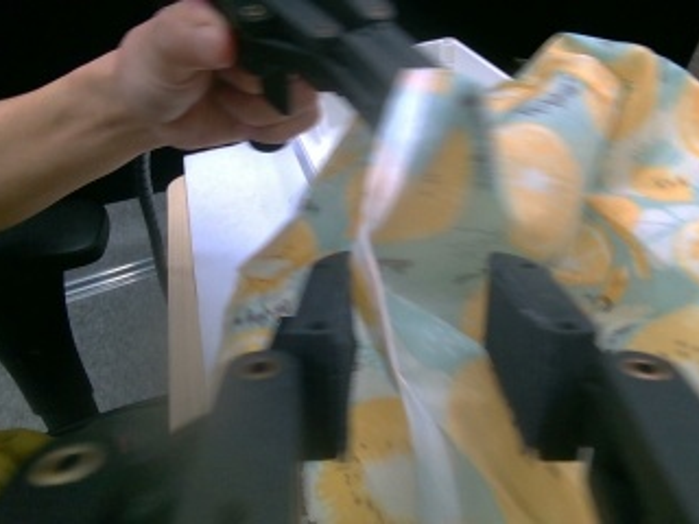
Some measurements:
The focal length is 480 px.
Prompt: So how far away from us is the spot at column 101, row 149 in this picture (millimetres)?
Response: 293 mm

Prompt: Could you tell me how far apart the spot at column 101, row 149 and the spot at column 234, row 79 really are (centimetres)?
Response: 12.5 cm

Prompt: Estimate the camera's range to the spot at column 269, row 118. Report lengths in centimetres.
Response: 22.9 cm

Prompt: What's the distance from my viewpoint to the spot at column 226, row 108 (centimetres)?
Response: 23.7 cm

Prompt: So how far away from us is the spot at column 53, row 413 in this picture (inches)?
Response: 21.7 in

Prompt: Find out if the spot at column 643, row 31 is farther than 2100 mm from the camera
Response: No

